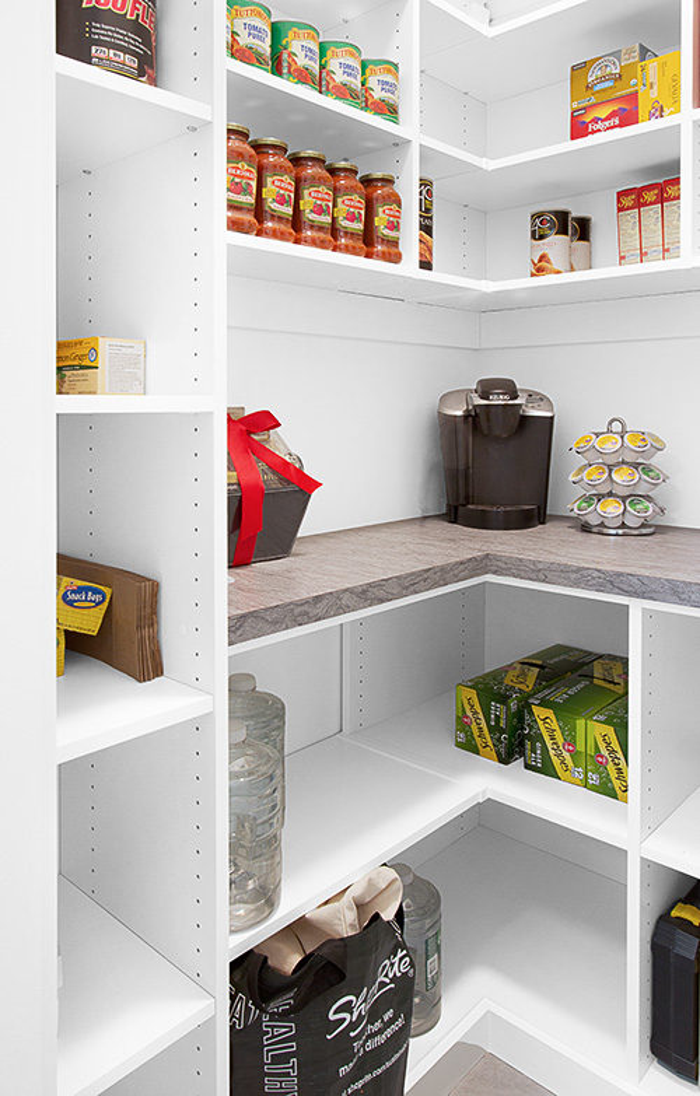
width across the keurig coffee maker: 0.2m
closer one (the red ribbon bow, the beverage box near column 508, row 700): The red ribbon bow
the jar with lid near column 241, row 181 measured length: 0.2m
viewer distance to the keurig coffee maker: 2.5m
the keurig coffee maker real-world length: 0.3m
